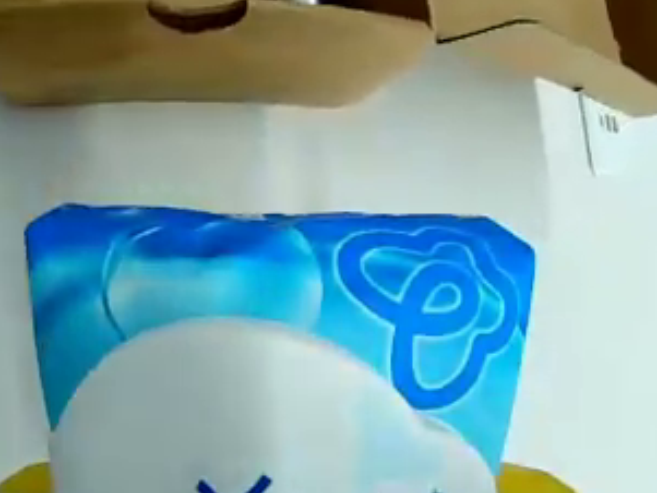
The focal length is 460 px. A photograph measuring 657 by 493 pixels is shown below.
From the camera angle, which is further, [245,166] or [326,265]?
[245,166]

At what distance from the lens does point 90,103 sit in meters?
0.181

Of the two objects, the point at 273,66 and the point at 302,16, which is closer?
the point at 302,16

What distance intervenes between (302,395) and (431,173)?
0.196 meters

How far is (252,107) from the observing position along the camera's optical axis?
0.679 feet

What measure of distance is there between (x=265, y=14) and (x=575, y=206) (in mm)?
248

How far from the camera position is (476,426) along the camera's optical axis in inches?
2.94

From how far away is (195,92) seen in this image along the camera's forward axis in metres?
0.184

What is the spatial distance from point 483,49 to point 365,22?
0.141 ft

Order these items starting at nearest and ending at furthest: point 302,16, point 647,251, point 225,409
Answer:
point 225,409, point 302,16, point 647,251

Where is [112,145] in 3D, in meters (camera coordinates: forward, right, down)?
(0.185, -0.095, -0.046)

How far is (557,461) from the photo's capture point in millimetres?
280

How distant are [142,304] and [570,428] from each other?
1.062 ft

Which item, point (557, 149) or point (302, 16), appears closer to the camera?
point (302, 16)

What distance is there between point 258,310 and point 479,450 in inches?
1.86

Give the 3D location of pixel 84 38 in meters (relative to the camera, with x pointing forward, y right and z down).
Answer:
(0.116, -0.073, -0.065)

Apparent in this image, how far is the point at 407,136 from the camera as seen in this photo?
0.771 ft

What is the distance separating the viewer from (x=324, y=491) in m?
0.060

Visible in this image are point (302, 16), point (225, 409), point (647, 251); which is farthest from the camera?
point (647, 251)

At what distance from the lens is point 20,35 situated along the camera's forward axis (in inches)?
4.12

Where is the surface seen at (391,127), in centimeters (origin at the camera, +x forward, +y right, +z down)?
(23.2, 3.4, -6.1)

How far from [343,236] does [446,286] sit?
0.064 ft

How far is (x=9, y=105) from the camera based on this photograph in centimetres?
16.8
